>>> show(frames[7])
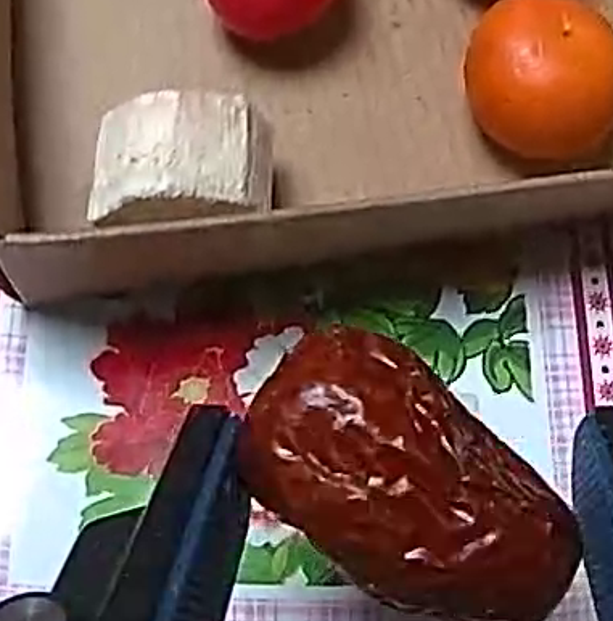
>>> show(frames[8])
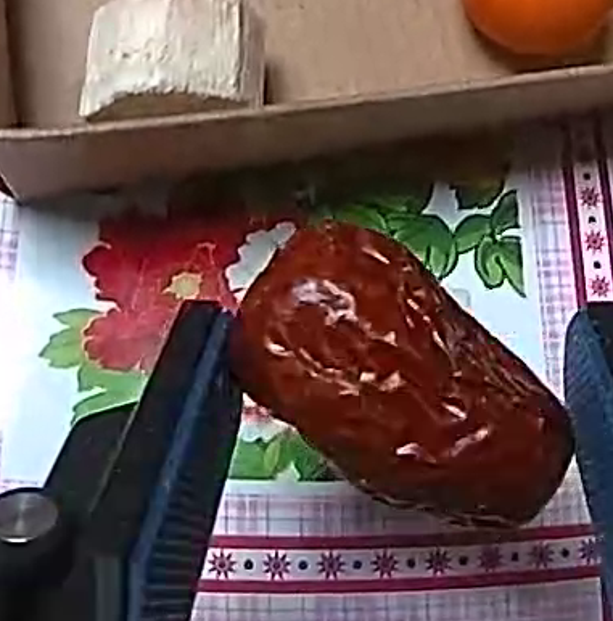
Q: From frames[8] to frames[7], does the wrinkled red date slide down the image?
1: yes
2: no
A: 1
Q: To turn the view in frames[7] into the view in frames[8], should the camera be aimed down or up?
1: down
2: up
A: 1
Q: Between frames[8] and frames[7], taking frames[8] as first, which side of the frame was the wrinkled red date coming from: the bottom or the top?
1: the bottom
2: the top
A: 2
